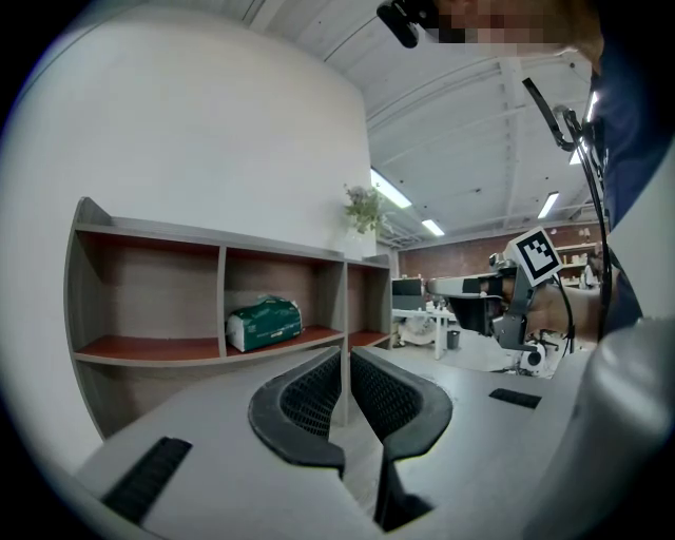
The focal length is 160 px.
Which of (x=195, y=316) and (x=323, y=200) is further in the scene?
(x=323, y=200)

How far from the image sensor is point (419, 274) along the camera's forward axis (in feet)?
14.46

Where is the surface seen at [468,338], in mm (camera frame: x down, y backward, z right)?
(1418, -2636, 2673)

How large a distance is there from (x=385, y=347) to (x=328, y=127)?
3.491 feet

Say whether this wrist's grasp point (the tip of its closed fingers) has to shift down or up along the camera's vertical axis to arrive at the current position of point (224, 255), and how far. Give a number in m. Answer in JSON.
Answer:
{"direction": "up", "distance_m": 0.079}

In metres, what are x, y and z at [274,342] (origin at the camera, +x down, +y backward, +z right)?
(0.160, -0.321, -0.144)

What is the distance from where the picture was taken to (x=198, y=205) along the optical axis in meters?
0.31

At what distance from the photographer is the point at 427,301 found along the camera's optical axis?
2.39 m

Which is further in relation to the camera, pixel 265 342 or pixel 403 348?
pixel 403 348

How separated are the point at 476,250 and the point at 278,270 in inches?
195.85

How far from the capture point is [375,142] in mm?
1635

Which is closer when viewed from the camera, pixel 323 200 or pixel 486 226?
pixel 323 200

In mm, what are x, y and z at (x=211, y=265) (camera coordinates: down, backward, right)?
(-11, -330, -314)

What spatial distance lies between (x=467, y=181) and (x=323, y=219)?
288.9cm

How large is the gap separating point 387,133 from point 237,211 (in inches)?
77.47

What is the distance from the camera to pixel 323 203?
589mm

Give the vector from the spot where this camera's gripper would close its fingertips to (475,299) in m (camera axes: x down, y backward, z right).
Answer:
(-0.008, -0.091, 0.201)

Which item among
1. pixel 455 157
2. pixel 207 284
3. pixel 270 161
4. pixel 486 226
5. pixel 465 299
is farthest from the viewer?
pixel 486 226

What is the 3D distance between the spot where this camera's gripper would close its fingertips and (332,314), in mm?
382

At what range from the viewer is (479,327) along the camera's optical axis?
0.678ft

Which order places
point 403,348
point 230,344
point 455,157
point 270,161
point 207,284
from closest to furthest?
point 230,344 → point 207,284 → point 270,161 → point 455,157 → point 403,348

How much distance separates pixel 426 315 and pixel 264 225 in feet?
8.43

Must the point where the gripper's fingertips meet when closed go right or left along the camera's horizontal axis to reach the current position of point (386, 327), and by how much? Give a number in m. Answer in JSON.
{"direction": "right", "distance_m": 0.183}

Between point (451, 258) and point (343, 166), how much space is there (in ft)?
14.69

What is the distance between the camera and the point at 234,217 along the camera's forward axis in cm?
37.4

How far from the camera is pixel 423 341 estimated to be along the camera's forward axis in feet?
8.45

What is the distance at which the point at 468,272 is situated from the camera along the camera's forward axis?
11.895 ft
